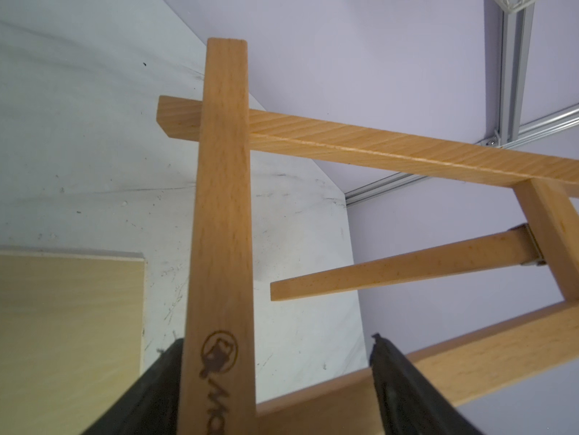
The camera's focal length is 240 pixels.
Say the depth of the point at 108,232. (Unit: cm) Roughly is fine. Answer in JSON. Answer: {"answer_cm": 20}
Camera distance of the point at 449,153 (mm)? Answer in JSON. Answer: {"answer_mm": 142}
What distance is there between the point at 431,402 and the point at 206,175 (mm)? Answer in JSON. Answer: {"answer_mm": 93}
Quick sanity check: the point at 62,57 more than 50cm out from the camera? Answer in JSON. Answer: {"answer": false}
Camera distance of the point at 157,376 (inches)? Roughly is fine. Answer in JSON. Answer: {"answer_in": 3}
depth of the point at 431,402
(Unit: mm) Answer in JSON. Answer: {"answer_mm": 65}
